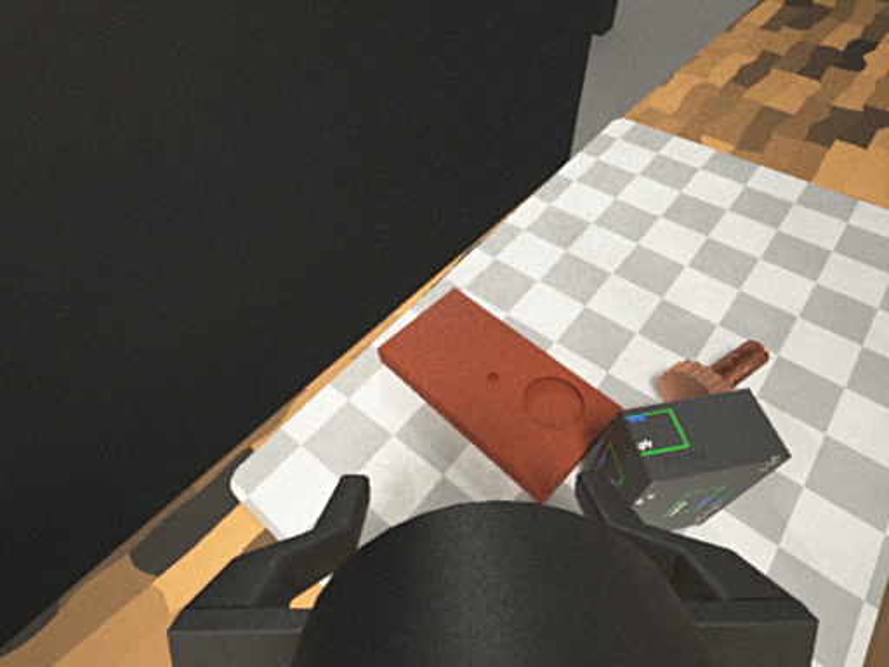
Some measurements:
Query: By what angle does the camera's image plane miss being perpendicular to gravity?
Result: around 36 degrees
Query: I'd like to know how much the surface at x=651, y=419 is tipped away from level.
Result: around 0 degrees
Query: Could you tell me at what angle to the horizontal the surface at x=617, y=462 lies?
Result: around 90 degrees
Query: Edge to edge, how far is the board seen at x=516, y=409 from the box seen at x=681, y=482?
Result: around 0.3in
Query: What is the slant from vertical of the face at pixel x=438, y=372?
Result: around 90 degrees
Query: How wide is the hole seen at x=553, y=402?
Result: around 1.3in
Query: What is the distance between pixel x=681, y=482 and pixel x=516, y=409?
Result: around 4.0in
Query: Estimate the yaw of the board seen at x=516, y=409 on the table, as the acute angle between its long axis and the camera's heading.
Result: around 41 degrees
